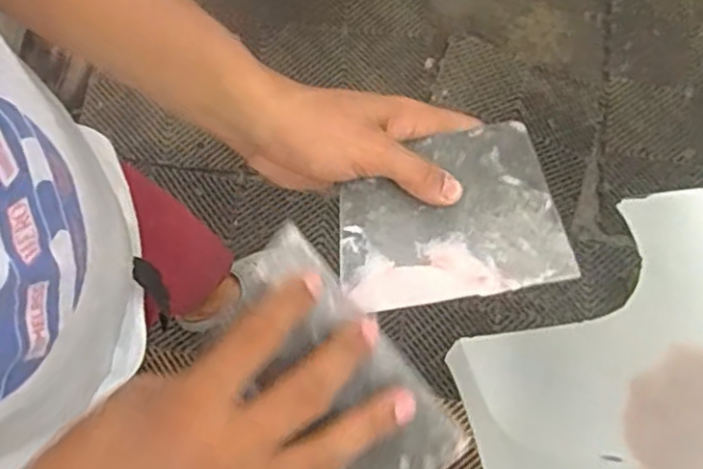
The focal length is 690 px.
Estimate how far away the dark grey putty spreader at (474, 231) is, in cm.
41.6
